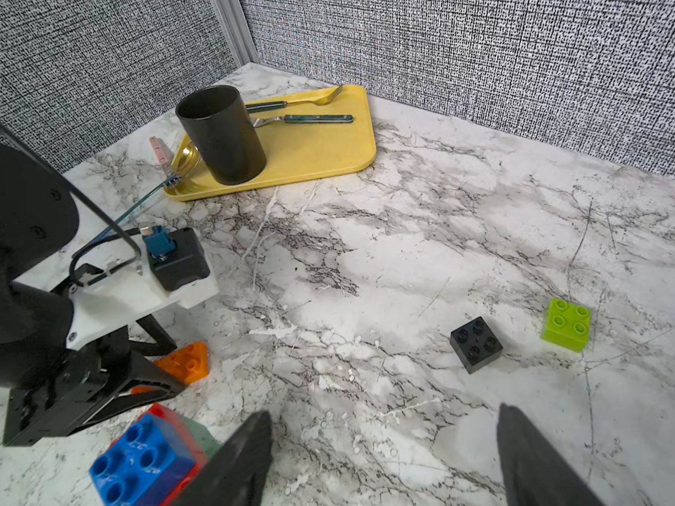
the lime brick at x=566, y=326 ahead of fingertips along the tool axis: 15.8 cm
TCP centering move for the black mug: left: 20.8 cm, up: 4.2 cm
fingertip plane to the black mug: 35.7 cm
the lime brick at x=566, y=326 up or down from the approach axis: down
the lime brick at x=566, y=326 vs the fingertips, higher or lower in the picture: higher
